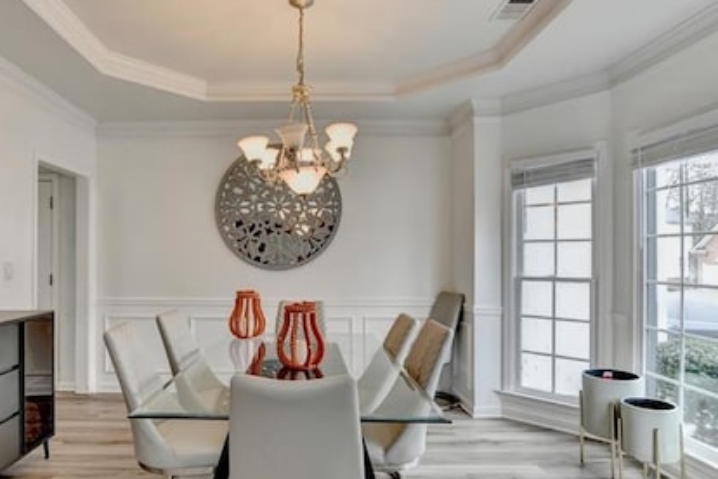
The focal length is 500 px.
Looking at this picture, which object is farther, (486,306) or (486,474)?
(486,306)

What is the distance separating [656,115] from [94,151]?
178 inches

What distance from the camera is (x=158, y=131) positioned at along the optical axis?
15.2ft

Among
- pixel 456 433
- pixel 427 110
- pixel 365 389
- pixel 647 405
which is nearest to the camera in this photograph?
pixel 365 389

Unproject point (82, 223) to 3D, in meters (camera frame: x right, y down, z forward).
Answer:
(-2.60, -0.15, 4.47)

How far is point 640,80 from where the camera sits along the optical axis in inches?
136

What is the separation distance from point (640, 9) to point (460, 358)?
2939 mm

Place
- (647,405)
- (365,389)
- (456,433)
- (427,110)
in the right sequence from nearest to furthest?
1. (365,389)
2. (647,405)
3. (456,433)
4. (427,110)

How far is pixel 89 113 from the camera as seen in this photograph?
432 centimetres

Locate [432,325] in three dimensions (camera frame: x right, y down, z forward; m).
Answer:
(0.37, 0.45, 2.61)

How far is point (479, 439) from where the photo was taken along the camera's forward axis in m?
3.67

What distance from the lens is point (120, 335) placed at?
231 centimetres

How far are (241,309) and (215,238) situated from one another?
1838mm

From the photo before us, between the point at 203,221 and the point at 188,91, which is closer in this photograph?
the point at 188,91

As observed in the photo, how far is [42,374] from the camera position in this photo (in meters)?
3.01

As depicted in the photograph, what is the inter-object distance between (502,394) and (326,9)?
127 inches

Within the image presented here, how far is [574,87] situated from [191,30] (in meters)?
2.74

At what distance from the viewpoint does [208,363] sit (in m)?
2.87

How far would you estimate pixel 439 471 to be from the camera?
309cm

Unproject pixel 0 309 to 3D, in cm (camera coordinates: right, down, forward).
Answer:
(-238, 47, 310)

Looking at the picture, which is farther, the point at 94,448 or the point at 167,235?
the point at 167,235

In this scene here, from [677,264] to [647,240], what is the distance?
280 millimetres

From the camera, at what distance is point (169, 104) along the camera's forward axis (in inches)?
163
